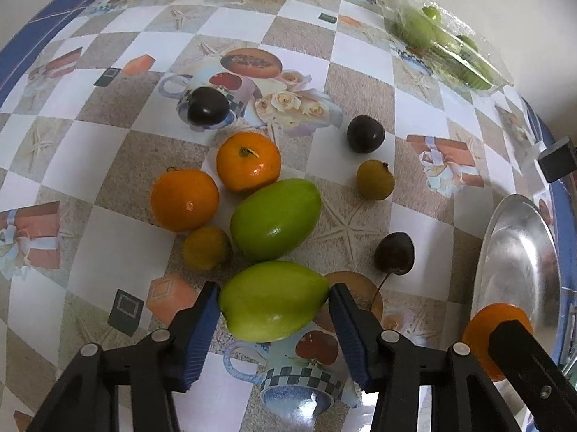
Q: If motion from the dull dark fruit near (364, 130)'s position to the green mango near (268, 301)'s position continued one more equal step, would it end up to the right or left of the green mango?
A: left
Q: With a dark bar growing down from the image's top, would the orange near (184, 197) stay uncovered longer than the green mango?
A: no
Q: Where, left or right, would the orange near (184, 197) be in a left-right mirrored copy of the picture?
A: right
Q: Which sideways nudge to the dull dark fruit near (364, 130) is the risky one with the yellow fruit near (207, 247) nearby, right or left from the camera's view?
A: left
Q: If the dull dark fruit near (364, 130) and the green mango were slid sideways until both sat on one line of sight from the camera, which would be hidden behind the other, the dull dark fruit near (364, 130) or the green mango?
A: the dull dark fruit
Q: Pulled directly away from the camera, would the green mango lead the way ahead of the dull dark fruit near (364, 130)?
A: no
